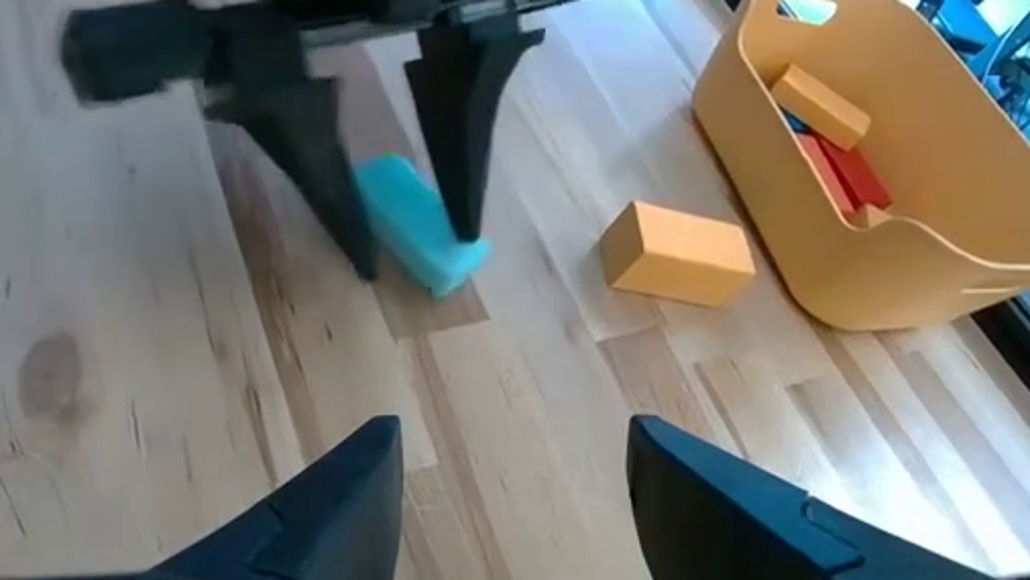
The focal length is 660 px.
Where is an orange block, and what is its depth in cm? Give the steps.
Pixel: (676, 251)
Endpoints: (602, 240), (755, 270)
Size in pixels = sqrt((755 - 602)^2 + (270 - 240)^2) = 156 px
True size ≈ 6.9 cm
Depth = focal length * true size / size in pixels = 660 * 6.9 / 156 = 29.2 cm
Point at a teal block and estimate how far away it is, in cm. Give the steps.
Pixel: (412, 222)
Endpoints: (357, 164), (467, 280)
Size in pixels = sqrt((467 - 357)^2 + (280 - 164)^2) = 160 px
True size ≈ 6.3 cm
Depth = focal length * true size / size in pixels = 660 * 6.3 / 160 = 26.0 cm
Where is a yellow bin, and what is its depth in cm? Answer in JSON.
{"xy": [896, 188], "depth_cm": 40.3}
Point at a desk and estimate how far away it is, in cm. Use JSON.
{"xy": [43, 371], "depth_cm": 19.8}
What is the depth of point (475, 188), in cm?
24.6
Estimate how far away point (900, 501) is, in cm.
29.8
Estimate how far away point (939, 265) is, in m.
0.281
